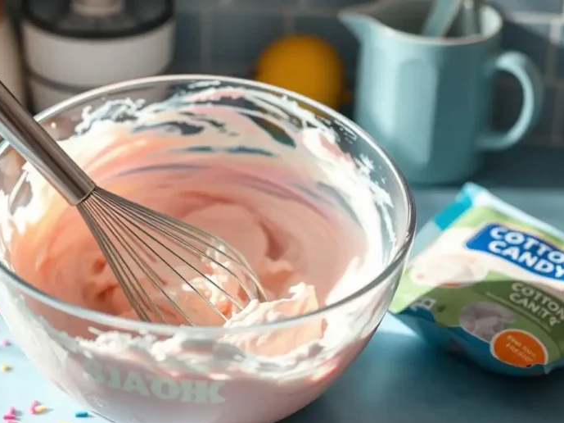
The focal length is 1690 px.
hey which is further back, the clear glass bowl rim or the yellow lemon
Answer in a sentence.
That's the yellow lemon.
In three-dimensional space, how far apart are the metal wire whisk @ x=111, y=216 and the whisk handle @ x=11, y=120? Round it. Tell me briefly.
Just about 4in.
